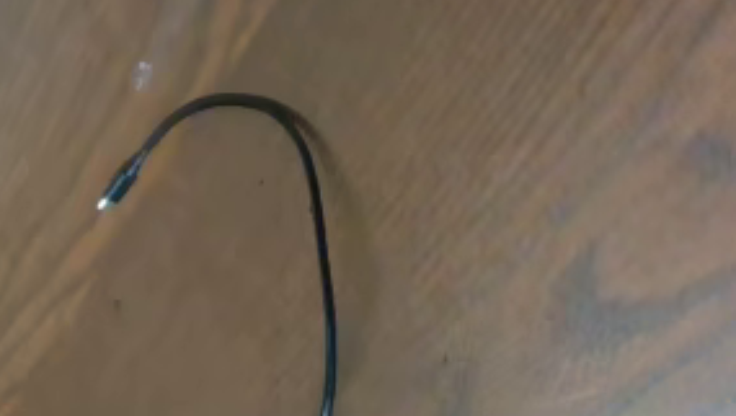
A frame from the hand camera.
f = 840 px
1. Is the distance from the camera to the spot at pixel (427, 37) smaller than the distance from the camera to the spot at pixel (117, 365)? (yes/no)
yes
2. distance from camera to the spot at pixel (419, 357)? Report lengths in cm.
38 cm
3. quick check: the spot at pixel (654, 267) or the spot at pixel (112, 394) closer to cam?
the spot at pixel (654, 267)
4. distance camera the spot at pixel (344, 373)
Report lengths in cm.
40 cm
